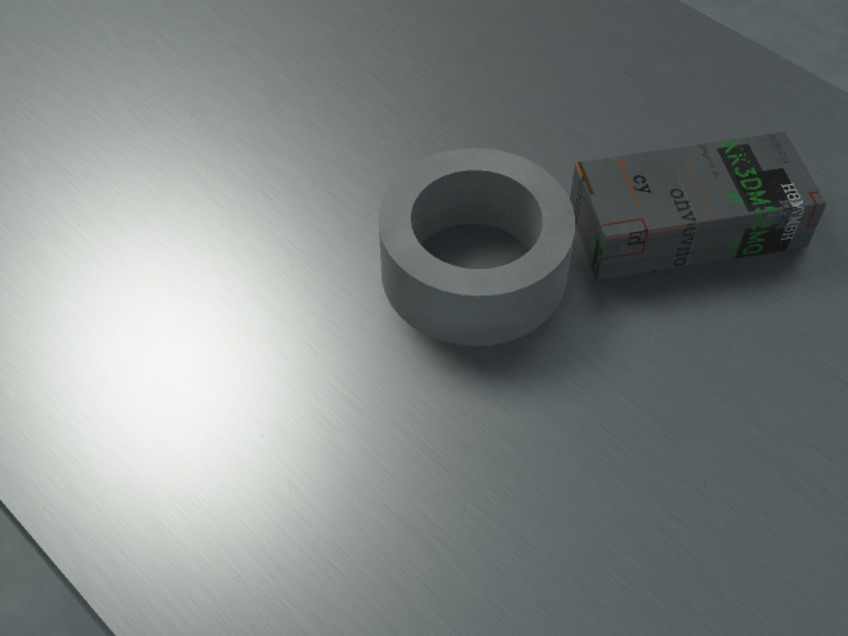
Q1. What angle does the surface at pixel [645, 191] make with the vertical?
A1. 90 deg

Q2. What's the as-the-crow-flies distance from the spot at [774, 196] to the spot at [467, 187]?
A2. 182 mm

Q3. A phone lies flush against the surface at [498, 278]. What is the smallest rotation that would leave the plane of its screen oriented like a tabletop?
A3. 0 deg

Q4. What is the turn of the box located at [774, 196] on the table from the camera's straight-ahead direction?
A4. 79 deg

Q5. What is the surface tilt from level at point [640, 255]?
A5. 90 deg

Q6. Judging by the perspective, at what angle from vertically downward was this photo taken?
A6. 36 deg

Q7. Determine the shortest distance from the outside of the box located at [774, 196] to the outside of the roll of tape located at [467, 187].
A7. 14 mm

